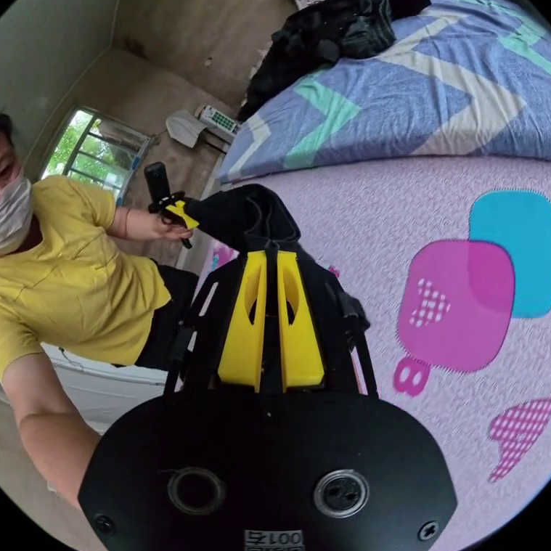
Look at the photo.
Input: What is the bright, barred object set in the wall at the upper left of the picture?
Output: A window
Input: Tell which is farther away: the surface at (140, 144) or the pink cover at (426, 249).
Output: the surface at (140, 144)
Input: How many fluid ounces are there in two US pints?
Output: Two US pints contain 32 US fluid ounces.
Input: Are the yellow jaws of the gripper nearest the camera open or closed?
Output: Almost closed
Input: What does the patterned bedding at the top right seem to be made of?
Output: Soft fabric
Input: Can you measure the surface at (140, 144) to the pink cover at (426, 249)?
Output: 3.38m
